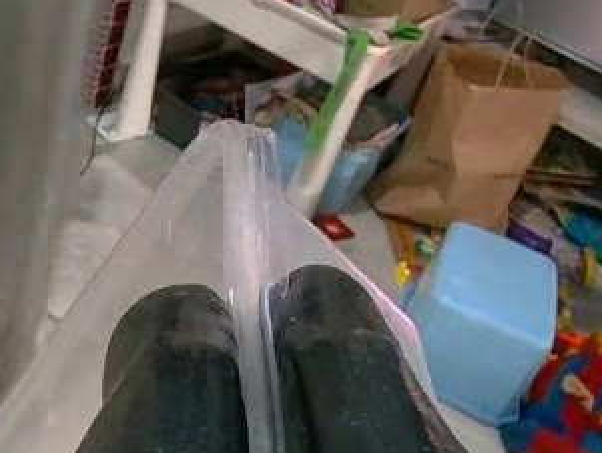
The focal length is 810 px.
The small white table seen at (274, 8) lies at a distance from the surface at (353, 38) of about 0.156m.
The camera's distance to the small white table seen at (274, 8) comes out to 1.421m.
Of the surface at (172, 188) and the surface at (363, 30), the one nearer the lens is the surface at (172, 188).
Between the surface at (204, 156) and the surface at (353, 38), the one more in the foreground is the surface at (204, 156).
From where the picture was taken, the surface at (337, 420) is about 0.068m away.
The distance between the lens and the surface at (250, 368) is 0.084m.
